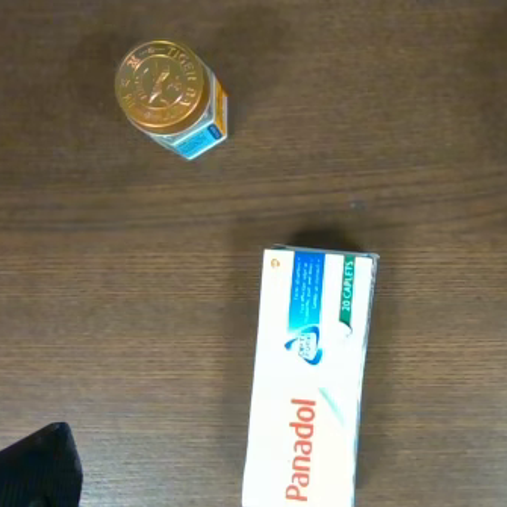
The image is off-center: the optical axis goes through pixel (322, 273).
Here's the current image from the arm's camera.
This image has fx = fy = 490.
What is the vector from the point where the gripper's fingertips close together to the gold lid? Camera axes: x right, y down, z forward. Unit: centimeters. (-6.7, -11.5, 11.2)
